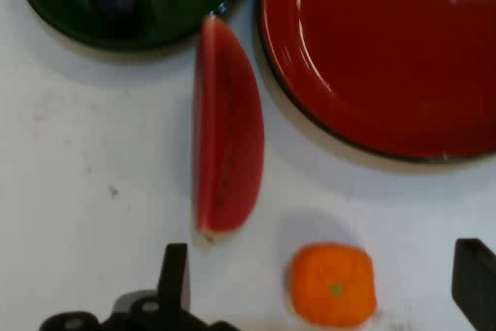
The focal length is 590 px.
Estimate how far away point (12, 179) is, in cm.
49.9
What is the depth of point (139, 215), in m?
0.47
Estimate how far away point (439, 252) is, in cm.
42.1
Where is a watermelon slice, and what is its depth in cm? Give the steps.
Location: (226, 128)
Edges: (227, 232), (230, 29)
Apparent span = √((230 − 227)² + (232 − 29)²) = 203 px
Physical span ≈ 14.2 cm
Distance from the camera = focal length × physical span / apparent span = 590 × 14.2 / 203 = 41.3 cm
